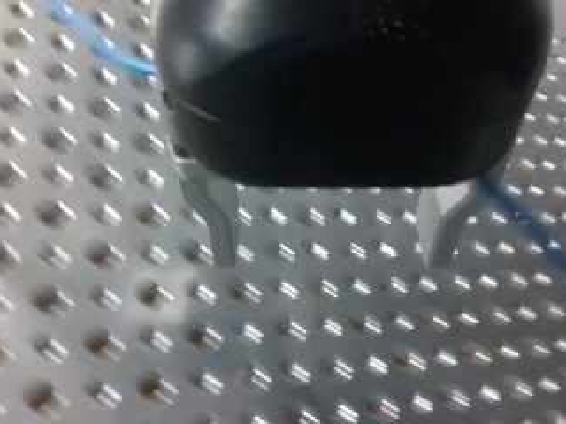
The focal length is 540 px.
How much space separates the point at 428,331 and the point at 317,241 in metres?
0.051

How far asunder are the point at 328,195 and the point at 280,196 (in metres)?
0.020

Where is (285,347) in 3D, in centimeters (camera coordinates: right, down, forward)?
(0.1, 4.3, 17.1)

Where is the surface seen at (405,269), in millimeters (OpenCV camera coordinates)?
(46, 22, 200)

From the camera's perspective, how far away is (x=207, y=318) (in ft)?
0.547

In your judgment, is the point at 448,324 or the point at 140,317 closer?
the point at 140,317

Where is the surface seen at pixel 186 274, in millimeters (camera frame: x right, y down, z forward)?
(-31, 20, 171)

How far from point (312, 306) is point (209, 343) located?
0.037 metres

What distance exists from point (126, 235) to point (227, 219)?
0.148 feet

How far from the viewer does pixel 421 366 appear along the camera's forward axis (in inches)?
7.22

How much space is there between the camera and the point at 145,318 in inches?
6.32

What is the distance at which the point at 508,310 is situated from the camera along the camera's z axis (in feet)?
0.679

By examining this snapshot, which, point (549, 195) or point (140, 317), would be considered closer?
point (140, 317)

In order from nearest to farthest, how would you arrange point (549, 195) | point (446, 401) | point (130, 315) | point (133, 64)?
point (130, 315) < point (446, 401) < point (133, 64) < point (549, 195)

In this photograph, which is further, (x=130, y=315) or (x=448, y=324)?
(x=448, y=324)

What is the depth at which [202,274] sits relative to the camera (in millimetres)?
173

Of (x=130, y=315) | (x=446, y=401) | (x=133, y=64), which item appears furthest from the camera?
(x=133, y=64)

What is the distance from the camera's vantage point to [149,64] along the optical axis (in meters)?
0.205

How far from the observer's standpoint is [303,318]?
17.7cm

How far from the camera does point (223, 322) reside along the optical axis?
168 mm

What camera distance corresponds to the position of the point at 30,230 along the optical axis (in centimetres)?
16.2

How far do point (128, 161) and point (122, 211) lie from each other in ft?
0.062

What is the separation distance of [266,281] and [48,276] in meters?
0.066
